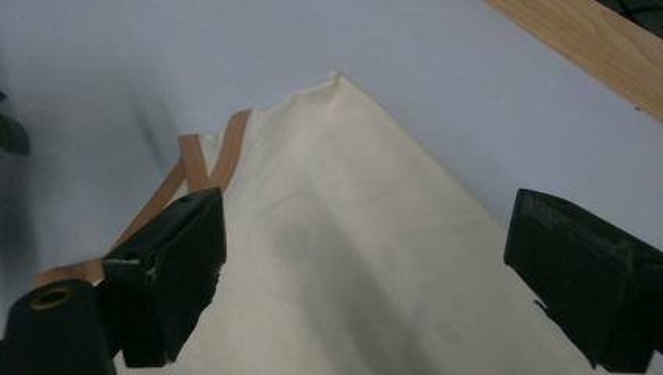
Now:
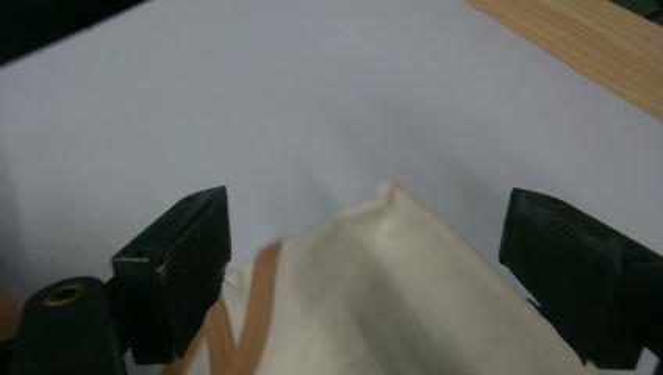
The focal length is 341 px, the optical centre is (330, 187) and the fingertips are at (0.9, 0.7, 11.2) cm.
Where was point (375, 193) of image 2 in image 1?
[325, 78]
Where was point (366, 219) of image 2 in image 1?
[318, 97]
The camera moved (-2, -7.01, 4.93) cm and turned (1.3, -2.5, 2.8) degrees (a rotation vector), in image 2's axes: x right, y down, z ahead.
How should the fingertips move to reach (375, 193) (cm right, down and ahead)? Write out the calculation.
Same point in image 1: (325, 78)
Lens distortion: small
Corrected for the turn = (325, 78) rotated by (-1.3, 2.5, -2.8) degrees = (335, 86)
Disparity in y = 86 - 193 = -107 px
Pixels from centre = 86 - 187 = -101 px
Depth = (focal length * move down - pixels from centre * move ahead) / disparity = (341 * (-7.01) - (-101) * 4.93) / (-107) = (-2390.41 - (-497.93)) / (-107) = -1892.48 / (-107) = 17.7 cm
Right of the camera = (x - centre x) * depth / focal length = (375 - 330) * 17.7 / 341 = 2.3 cm
Down from the camera = (y - centre y) * depth / focal length = (193 - 187) * 17.7 / 341 = 0.3 cm
From the fingertips = (right, down, depth) - fingertips = (2.3, 0.3, 17.7) - (0.9, 0.7, 11.2) = (1.4, -0.4, 6.5) cm
Would the fingertips close on that exact spot? no
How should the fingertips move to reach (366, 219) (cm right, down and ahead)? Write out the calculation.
Same point in image 1: (318, 97)
Lens distortion: small
Corrected for the turn = (318, 97) rotated by (-1.3, 2.5, -2.8) degrees = (329, 106)
Disparity in y = 106 - 219 = -113 px
Pixels from centre = 106 - 187 = -81 px
Depth = (focal length * move down - pixels from centre * move ahead) / disparity = (341 * (-7.01) - (-81) * 4.93) / (-113) = (-2390.41 - (-399.33)) / (-113) = -1991.08 / (-113) = 17.6 cm
Right of the camera = (x - centre x) * depth / focal length = (366 - 330) * 17.6 / 341 = 1.9 cm
Down from the camera = (y - centre y) * depth / focal length = (219 - 187) * 17.6 / 341 = 1.7 cm
From the fingertips = (right, down, depth) - fingertips = (1.9, 1.7, 17.6) - (0.9, 0.7, 11.2) = (1.0, 1.0, 6.4) cm
Would the fingertips close on that exact spot? no
